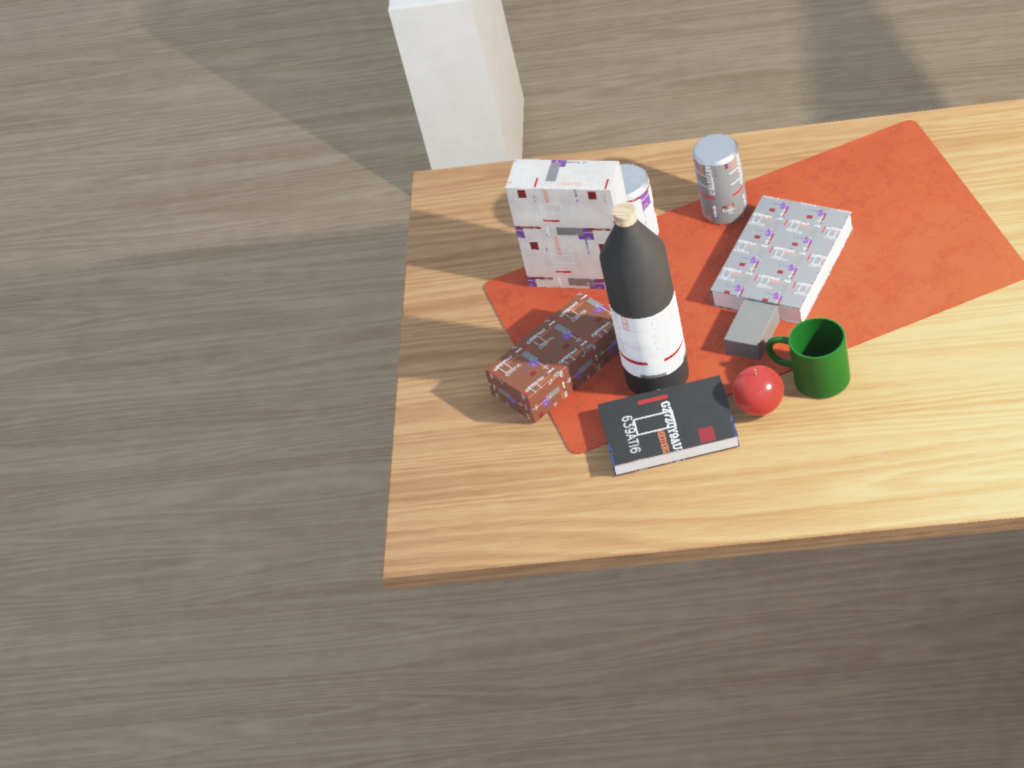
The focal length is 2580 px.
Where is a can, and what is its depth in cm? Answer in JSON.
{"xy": [720, 179], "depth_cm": 364.5}
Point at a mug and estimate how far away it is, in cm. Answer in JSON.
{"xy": [816, 357], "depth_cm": 339.6}
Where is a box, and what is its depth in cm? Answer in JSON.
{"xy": [564, 218], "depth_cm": 357.8}
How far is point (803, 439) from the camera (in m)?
3.411
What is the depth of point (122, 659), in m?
4.497
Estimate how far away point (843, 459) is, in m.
3.374
